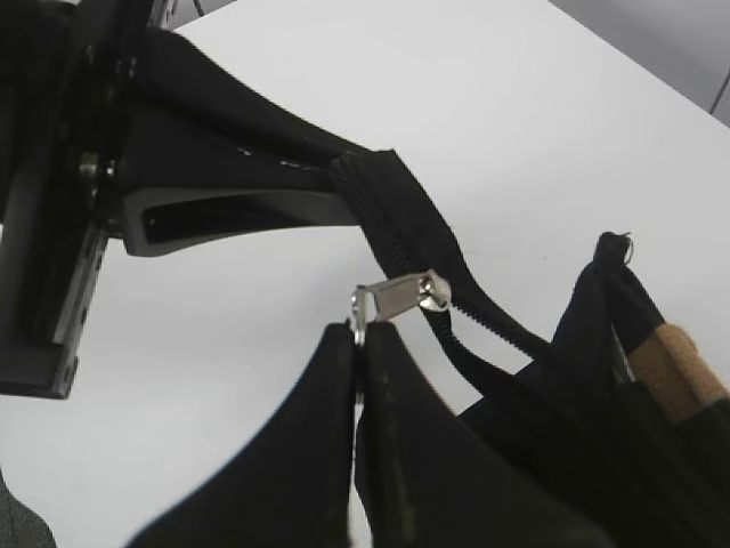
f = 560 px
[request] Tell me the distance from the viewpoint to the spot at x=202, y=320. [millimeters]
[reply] 413 mm.
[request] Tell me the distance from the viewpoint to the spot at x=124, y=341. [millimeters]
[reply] 415 mm.
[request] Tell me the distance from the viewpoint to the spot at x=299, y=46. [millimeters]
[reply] 569 mm.
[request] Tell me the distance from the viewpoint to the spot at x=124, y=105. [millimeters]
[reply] 154 mm.
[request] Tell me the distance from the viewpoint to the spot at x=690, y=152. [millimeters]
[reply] 419 mm.
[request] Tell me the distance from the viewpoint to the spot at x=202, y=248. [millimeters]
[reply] 449 mm.
